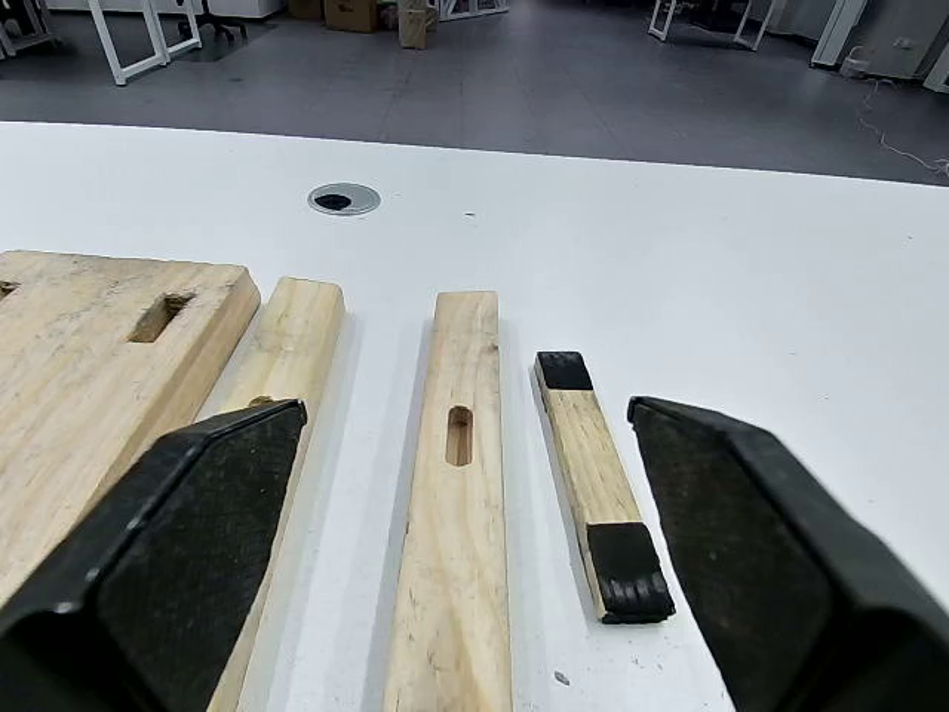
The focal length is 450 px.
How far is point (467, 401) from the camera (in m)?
0.204
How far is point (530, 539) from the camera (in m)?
0.183
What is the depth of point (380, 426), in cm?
21.7
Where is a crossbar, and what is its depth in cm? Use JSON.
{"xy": [593, 462], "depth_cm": 19.6}
